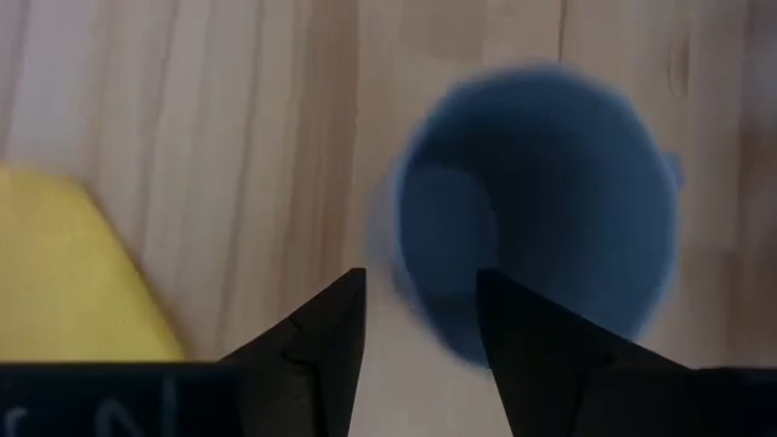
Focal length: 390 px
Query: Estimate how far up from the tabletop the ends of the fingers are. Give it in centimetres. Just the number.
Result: 8
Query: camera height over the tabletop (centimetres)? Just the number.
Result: 19
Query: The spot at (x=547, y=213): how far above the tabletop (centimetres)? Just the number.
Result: 5
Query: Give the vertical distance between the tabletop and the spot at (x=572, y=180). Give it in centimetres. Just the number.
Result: 6
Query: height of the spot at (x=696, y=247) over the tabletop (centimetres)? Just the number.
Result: 0
